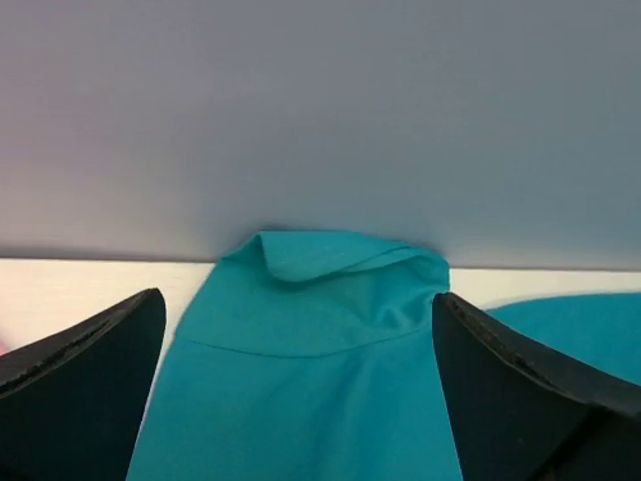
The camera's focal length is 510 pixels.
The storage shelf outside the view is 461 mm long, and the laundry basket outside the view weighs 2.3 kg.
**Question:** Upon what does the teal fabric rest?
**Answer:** The teal fabric rests on a pale, whitish surface.

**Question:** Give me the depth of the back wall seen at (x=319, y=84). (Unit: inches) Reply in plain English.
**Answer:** The depth is 7.0 inches.

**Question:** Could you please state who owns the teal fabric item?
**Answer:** The photo does not show who owns the teal fabric item, so I cannot tell.

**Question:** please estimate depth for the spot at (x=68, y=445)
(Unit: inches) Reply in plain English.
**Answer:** 3.6 inches or so.

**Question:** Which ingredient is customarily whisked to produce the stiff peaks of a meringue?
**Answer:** Egg whites.

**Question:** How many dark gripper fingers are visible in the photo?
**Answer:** Two gripper fingers.

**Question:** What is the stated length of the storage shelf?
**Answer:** The stated length of the storage shelf is 461 mm.

